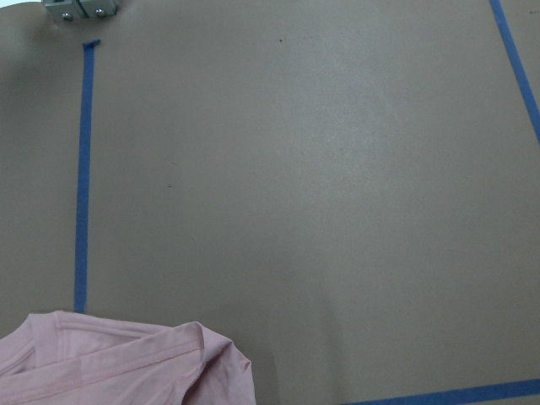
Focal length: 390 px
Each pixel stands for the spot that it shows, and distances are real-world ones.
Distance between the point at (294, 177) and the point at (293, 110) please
Close to 0.065 m.
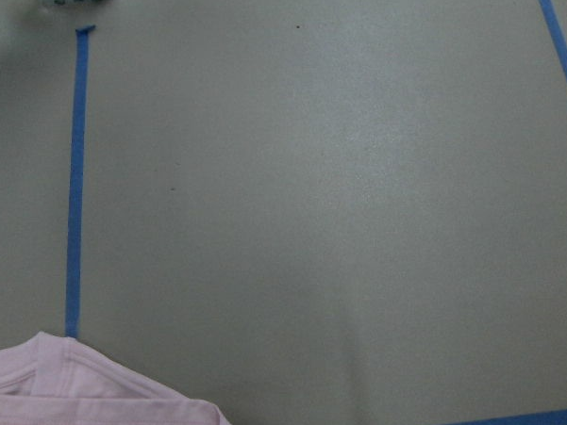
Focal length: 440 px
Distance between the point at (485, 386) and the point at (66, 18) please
Close to 0.443 m.
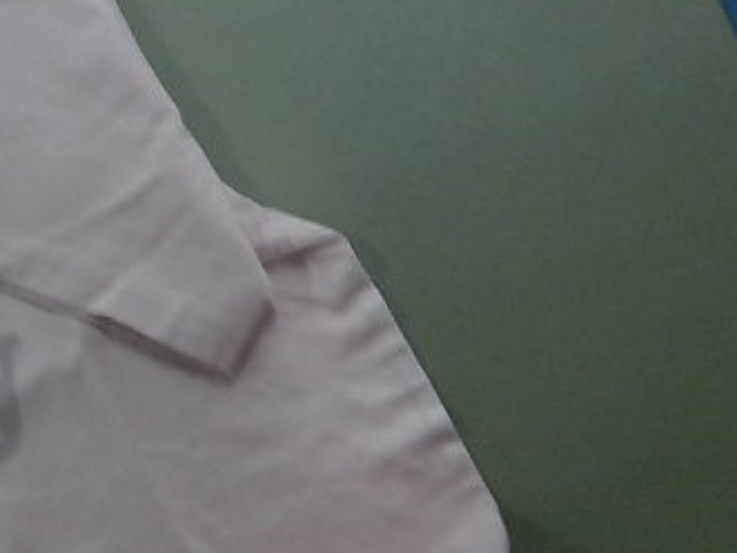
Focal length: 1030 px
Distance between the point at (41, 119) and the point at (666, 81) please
Close to 0.273 m.
